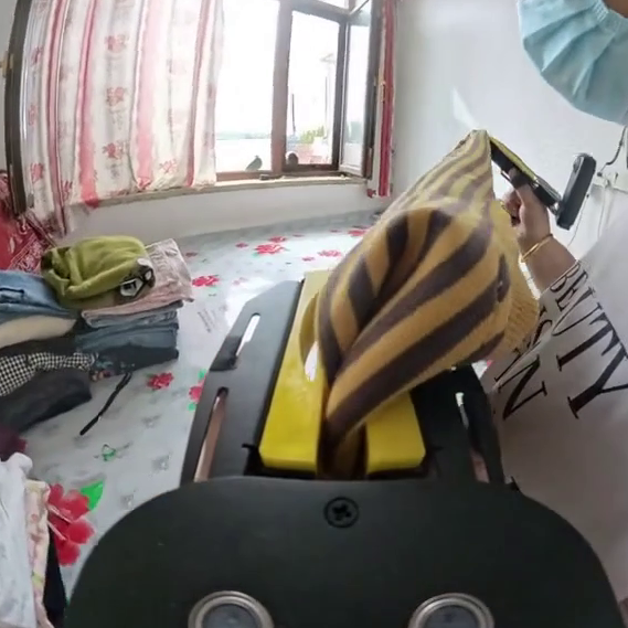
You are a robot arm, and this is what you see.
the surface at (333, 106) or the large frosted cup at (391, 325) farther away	not in the image
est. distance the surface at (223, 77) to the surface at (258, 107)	0.44 m
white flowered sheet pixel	(258, 264)
